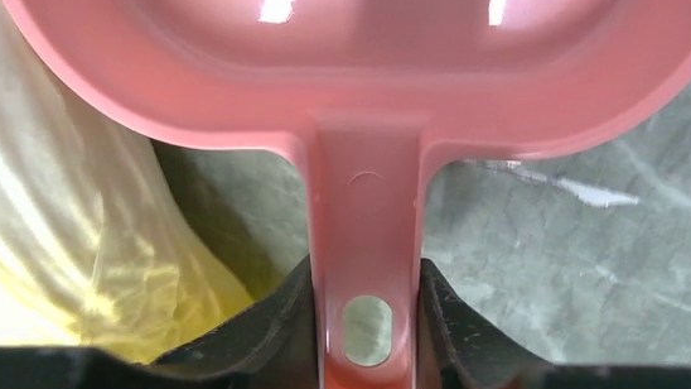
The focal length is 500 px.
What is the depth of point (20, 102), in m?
0.102
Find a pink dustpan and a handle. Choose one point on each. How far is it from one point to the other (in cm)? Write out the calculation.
Pink dustpan: pixel (380, 42), depth ≈ 12.4 cm
Handle: pixel (366, 192), depth ≈ 11.6 cm
Offset across the image ≈ 3.8 cm
Depth offset = 12.4 - 11.6 = 0.8 cm
Total distance = √(offset across the image² + depth offset²) = √(3.8² + 0.8²) = 3.9 cm
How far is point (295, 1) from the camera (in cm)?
12.1
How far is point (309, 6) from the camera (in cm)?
12.1
